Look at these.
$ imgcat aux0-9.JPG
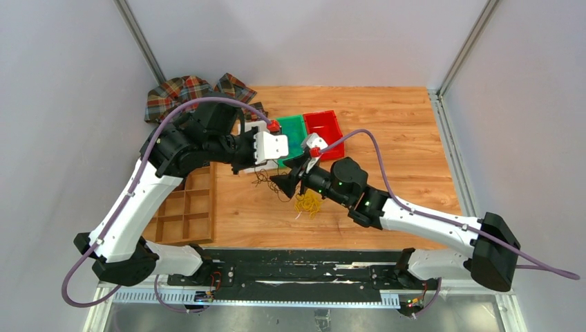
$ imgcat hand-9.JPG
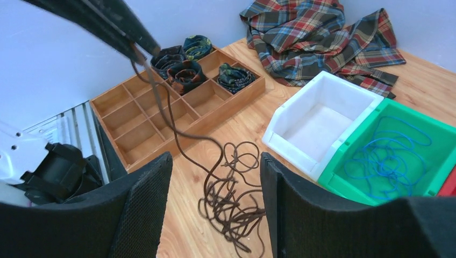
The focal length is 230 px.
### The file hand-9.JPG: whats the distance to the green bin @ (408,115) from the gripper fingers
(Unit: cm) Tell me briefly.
approx 37.0cm

